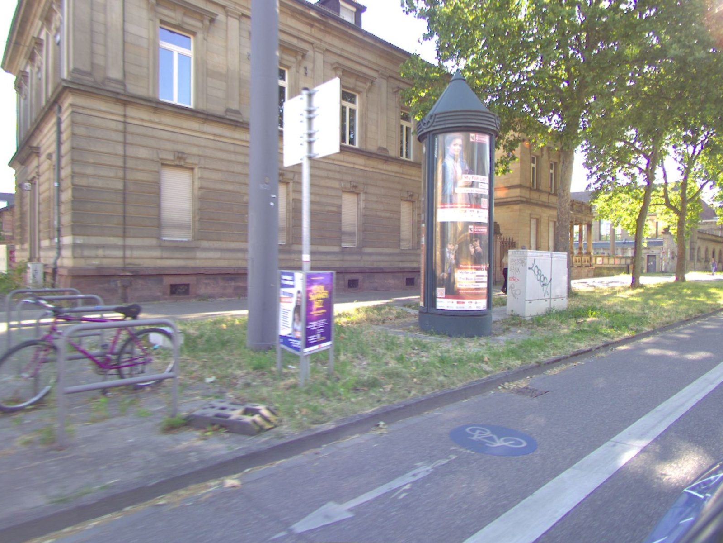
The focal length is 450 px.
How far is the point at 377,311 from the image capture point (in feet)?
36.4

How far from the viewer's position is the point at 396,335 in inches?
296

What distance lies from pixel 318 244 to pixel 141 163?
21.6 ft

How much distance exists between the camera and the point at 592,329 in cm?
962

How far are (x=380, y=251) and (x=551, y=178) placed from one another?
16723mm

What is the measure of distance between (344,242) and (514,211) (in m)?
13.9

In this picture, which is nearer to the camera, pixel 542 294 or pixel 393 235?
pixel 542 294

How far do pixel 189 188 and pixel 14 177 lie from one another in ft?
41.1

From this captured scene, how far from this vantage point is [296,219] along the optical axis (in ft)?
51.5

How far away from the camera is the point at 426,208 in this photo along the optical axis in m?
9.37

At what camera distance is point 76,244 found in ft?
36.1

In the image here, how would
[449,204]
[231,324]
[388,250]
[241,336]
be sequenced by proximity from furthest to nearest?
[388,250], [449,204], [231,324], [241,336]

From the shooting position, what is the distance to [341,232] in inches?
690

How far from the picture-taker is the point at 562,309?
40.3ft

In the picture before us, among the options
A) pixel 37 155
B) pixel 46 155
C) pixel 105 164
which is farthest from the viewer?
pixel 37 155

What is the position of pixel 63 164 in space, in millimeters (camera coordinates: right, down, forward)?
(-7982, -2751, 11570)

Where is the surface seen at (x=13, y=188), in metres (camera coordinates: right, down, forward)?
(-16.13, -3.70, 19.91)

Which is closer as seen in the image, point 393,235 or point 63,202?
point 63,202

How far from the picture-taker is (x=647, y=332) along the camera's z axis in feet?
33.4

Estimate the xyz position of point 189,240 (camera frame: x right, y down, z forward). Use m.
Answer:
(-5.11, -0.87, 13.06)

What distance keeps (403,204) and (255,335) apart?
14.6 metres

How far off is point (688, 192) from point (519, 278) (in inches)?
1099

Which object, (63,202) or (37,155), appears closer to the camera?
(63,202)
